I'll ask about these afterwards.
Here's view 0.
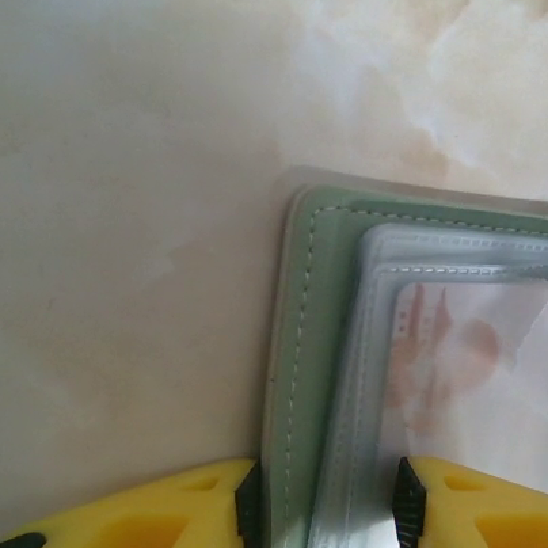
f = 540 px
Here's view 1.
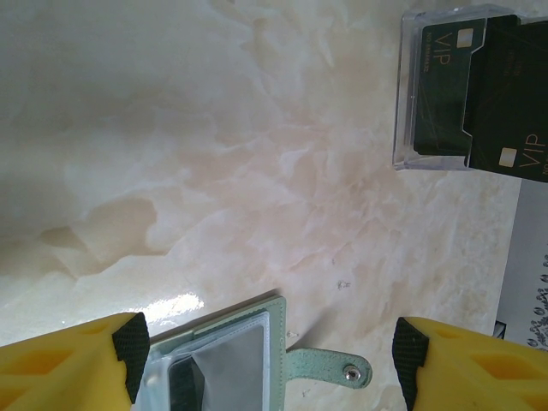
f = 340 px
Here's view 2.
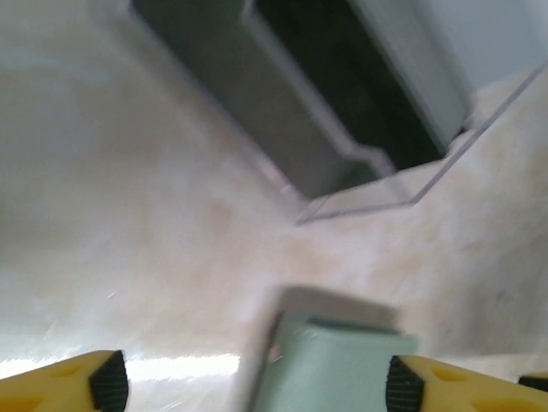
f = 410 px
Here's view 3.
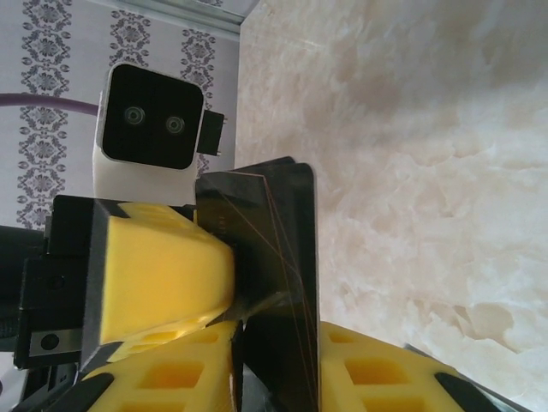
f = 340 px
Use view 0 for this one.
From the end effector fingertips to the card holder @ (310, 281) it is 4 cm.
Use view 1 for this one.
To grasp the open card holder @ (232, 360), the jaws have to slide left.
